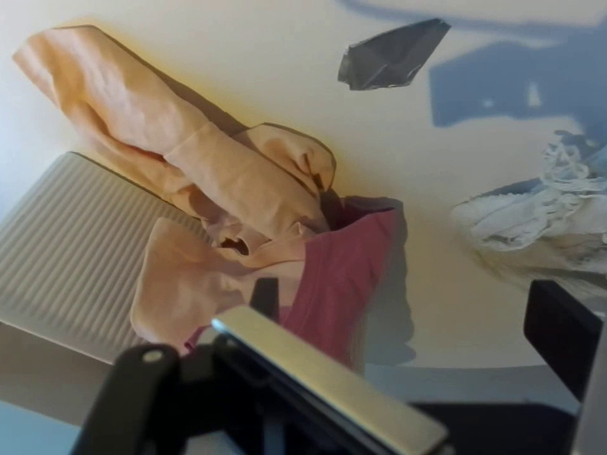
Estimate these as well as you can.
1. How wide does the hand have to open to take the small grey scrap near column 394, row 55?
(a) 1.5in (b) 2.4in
a
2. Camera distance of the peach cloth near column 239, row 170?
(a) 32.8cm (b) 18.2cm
a
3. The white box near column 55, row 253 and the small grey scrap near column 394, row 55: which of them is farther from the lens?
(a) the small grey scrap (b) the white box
b
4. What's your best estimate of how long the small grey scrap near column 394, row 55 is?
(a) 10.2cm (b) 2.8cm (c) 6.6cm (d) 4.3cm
c
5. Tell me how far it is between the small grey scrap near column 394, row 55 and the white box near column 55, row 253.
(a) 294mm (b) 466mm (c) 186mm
a
